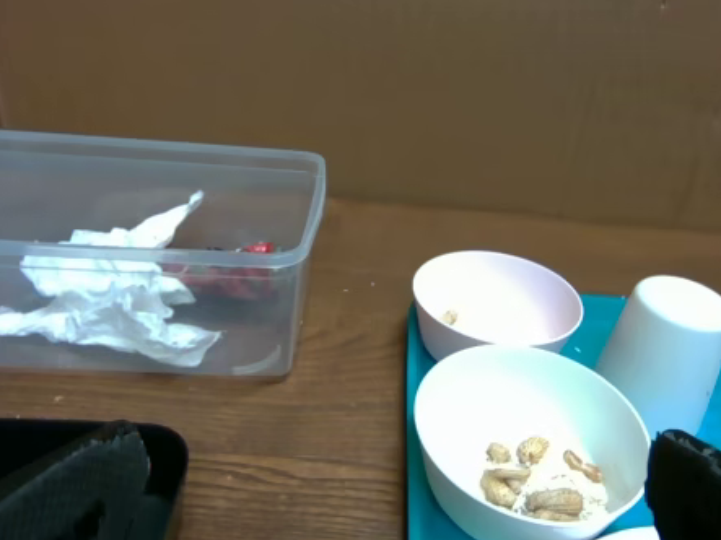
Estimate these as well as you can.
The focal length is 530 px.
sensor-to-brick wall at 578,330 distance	not visible
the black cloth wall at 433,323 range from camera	not found
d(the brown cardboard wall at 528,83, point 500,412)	37.6 centimetres
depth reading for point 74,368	35.3 centimetres
